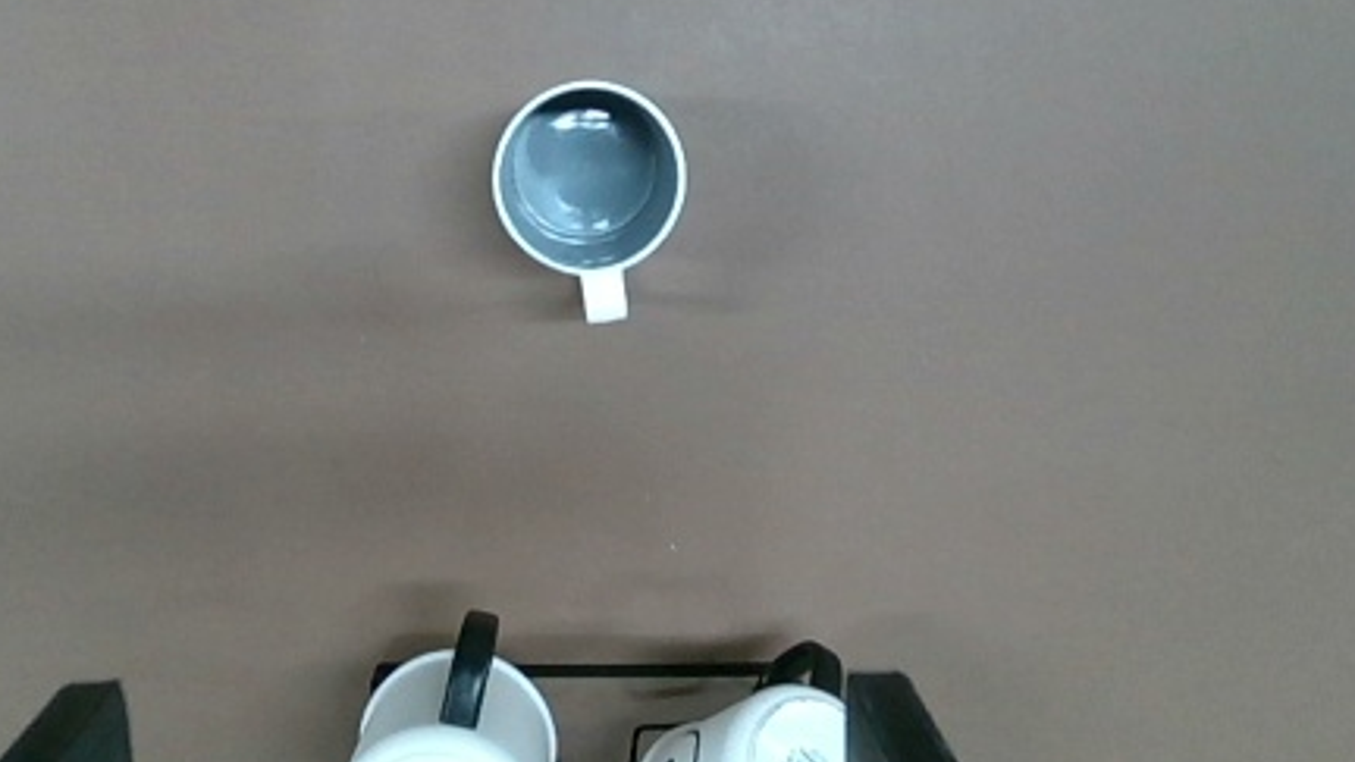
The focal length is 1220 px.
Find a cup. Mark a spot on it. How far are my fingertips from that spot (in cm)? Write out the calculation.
Where the fingertips would meet: at (489, 697), depth ~ 16.4 cm
Cup: at (594, 164), depth ~ 60.1 cm
Forward = object depth - fingertip depth = 60.1 - 16.4 = 43.7 cm
Right of the fingertips ~ 2.3 cm
Down from the fingertips ~ -10.5 cm
Total distance = sqrt(forward**2 + right**2 + down**2) = sqrt(43.7**2 + 2.3**2 + (-10.5)**2) = 45.0 cm
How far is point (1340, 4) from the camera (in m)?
0.593
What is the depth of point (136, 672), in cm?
64.4
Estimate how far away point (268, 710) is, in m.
0.646
